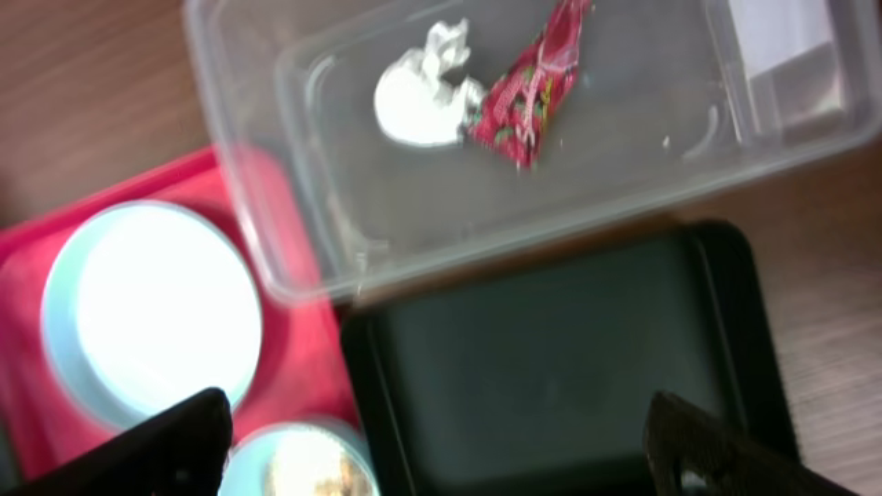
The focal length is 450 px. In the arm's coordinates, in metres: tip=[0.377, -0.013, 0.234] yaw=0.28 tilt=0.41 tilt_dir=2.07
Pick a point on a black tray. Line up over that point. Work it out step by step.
Black tray: pixel (510, 367)
Where the gripper would land: (469, 286)
Gap right in the image ≈ 0.031 m
Gap up in the image ≈ -0.060 m
Image right, in the arm's axes = (cos(yaw), sin(yaw)) = (cos(0.28), sin(0.28)) = (0.961, 0.276)
Image up, in the arm's axes = (-sin(yaw), cos(yaw)) = (-0.276, 0.961)
Move = gap right * image right + gap up * image up = 0.031 * (0.961, 0.276) + (-0.060) * (-0.276, 0.961) = (0.046, -0.049) m
Target = tip + move = (0.377, -0.013) + (0.046, -0.049) = (0.423, -0.062) m
Length of the move = sqrt(0.046^2 + (-0.049)^2) = 0.067 m
Lined up to begin with (within 0.02 m)? 0.067 >= 0.02, so no
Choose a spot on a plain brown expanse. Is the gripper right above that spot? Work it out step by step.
Plain brown expanse: pixel (99, 104)
Where the gripper would land: (469, 286)
Gap right in the image ≈ -0.303 m
Gap up in the image ≈ 0.144 m
Image right, in the arm's axes = (cos(yaw), sin(yaw)) = (cos(0.28), sin(0.28)) = (0.961, 0.276)
Image up, in the arm's axes = (-sin(yaw), cos(yaw)) = (-0.276, 0.961)
Move = gap right * image right + gap up * image up = -0.303 * (0.961, 0.276) + 0.144 * (-0.276, 0.961) = (-0.331, 0.055) m
Target = tip + move = (0.377, -0.013) + (-0.331, 0.055) = (0.046, 0.042) m
Length of the move = sqrt((-0.331)^2 + 0.055^2) = 0.336 m
Lined up (within 0.02 m)? 0.336 >= 0.02, so no
